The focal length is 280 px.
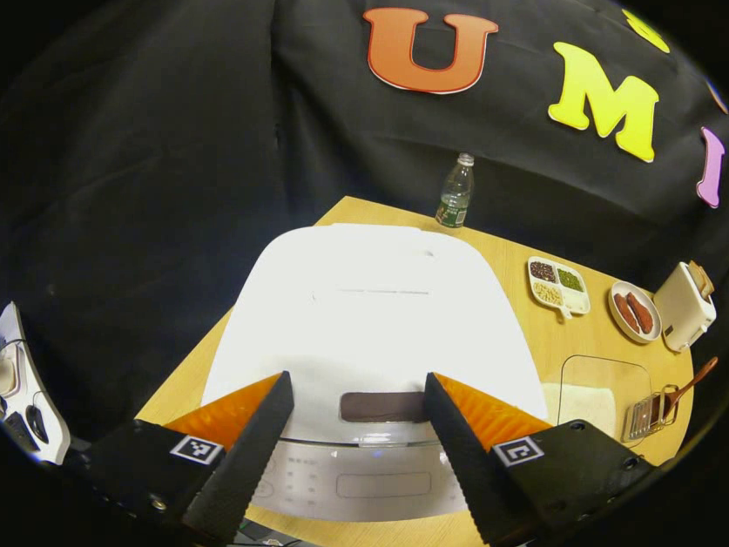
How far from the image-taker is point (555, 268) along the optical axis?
494mm

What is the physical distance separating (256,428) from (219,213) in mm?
666

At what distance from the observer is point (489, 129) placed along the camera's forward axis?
0.487 meters

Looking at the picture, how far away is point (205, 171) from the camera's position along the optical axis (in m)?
0.531

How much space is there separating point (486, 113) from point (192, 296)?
0.906 m

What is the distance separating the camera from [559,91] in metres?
0.359

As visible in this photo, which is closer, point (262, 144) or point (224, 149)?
point (224, 149)

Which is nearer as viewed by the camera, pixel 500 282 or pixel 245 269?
pixel 500 282

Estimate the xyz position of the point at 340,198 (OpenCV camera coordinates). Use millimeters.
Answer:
(-63, -228, 715)

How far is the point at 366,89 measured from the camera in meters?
0.500

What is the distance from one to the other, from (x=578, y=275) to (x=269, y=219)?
2.680 feet

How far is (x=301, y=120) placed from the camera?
59.7 cm

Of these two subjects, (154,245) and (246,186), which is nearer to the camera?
(154,245)

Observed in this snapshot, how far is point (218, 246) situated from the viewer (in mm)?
668

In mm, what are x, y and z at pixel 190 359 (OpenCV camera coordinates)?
(-235, 133, 305)

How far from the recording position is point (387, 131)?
0.560 metres

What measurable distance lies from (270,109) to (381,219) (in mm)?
432
